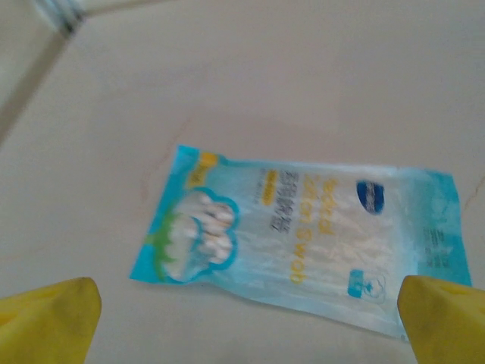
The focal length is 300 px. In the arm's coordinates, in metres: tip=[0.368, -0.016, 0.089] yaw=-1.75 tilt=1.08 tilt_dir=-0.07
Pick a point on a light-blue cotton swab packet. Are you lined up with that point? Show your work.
Light-blue cotton swab packet: at (295, 235)
Spot straight below the gripper: (276, 330)
Offset right in the image ≈ 0.015 m
Offset up in the image ≈ 0.044 m
Image right, in the arm's axes = (cos(yaw), sin(yaw)) = (cos(-1.75), sin(-1.75)) = (-0.178, -0.984)
Image up, in the arm's axes = (-sin(yaw), cos(yaw)) = (0.984, -0.178)
Move = offset right · image right + offset up · image up = 0.015 · (-0.178, -0.984) + 0.044 · (0.984, -0.178) = (0.041, -0.023) m
Goal = tip + move = (0.368, -0.016) + (0.041, -0.023) = (0.409, -0.039) m
Length of the move = √(0.041² + (-0.023)²) = 0.047 m
Lined up (within 0.02 m)? 0.047 ≥ 0.02, so no
